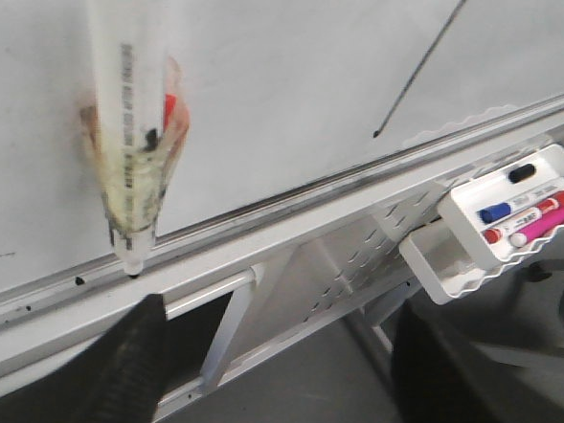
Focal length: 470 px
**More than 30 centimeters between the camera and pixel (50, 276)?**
no

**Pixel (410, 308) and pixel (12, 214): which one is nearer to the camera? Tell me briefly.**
pixel (410, 308)

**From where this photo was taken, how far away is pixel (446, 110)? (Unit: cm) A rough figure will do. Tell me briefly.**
27 centimeters, roughly.

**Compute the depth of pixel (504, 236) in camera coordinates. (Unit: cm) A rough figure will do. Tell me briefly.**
Looks like 48 centimeters.

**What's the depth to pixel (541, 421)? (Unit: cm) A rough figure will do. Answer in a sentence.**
I'd say 7 centimeters.

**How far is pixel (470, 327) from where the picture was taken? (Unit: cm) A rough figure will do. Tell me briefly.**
Roughly 128 centimeters.

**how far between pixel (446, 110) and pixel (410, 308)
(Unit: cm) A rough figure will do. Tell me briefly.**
Approximately 20 centimeters.

